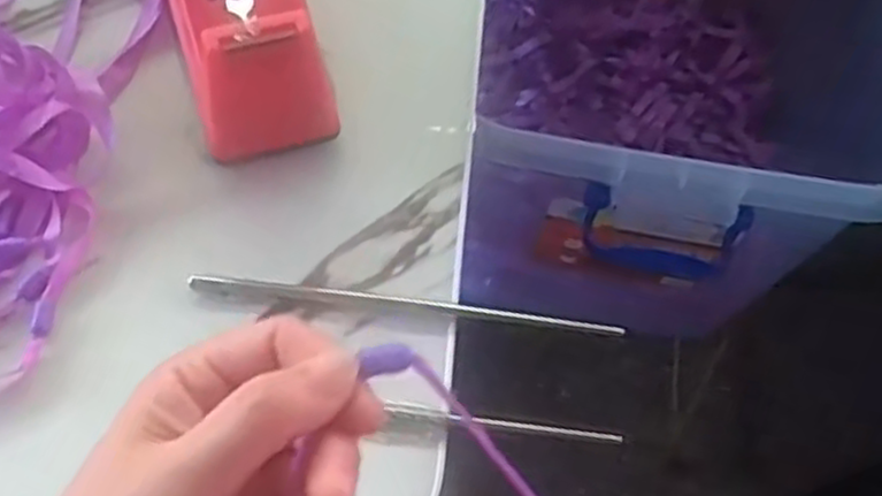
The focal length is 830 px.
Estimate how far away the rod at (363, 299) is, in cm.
35.8
